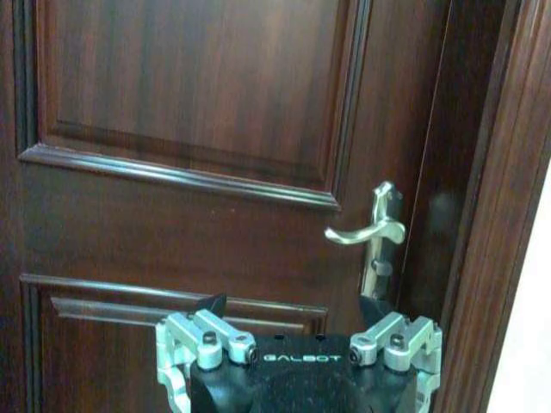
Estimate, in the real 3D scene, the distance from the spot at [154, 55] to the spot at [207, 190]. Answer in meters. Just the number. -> 0.148
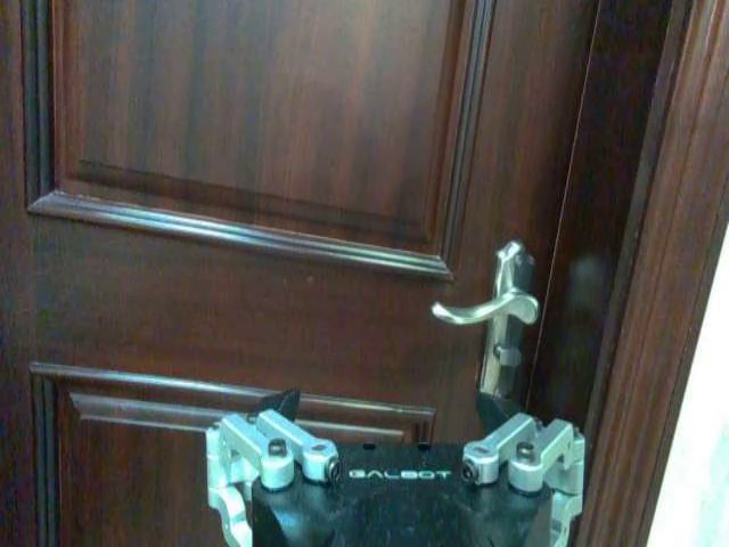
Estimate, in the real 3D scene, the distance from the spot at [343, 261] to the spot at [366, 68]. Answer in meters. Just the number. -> 0.151
